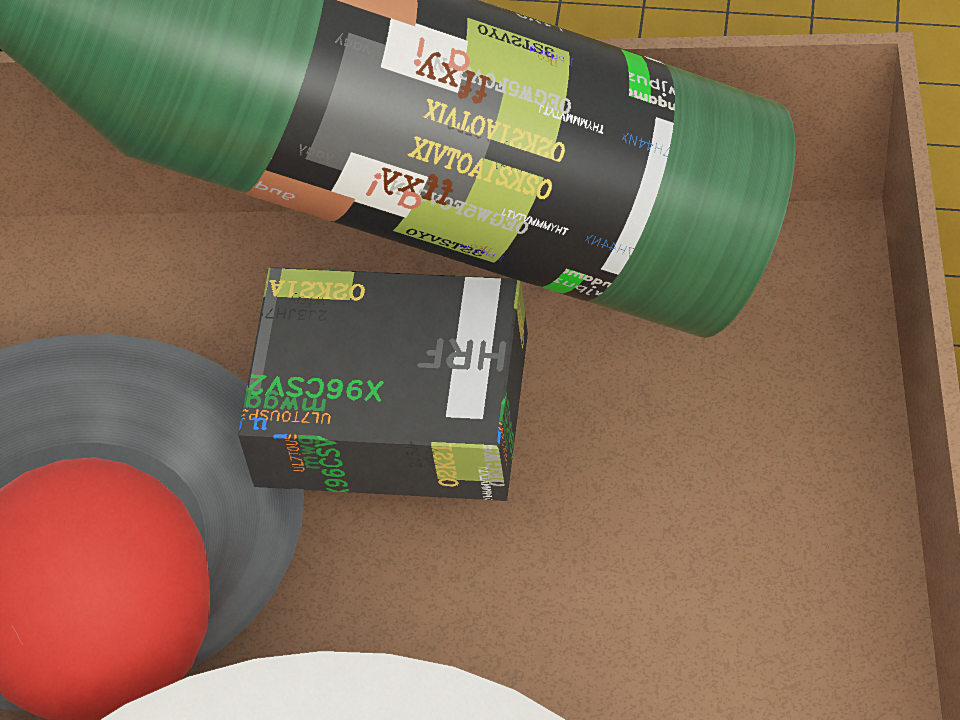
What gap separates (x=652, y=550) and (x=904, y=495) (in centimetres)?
8.1

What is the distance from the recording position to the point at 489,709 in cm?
75.2

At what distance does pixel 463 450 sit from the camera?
85.4cm

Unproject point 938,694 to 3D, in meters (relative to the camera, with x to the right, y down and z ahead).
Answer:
(0.135, 0.098, 0.852)

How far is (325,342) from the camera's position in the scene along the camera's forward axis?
0.88 m

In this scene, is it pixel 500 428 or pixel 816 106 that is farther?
pixel 816 106

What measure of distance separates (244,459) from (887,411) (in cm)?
20.5

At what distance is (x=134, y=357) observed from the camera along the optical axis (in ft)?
3.04

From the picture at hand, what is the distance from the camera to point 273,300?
0.89 metres

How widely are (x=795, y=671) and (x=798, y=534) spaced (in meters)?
0.05

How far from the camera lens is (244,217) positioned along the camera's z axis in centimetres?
98.9

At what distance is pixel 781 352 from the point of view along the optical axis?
37.04 inches

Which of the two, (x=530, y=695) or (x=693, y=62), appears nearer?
(x=530, y=695)

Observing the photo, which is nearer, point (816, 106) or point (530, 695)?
point (530, 695)

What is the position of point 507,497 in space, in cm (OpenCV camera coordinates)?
(0.8, 4.2, 87.8)

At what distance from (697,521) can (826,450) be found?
0.164 feet

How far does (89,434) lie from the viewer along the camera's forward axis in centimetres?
92.2
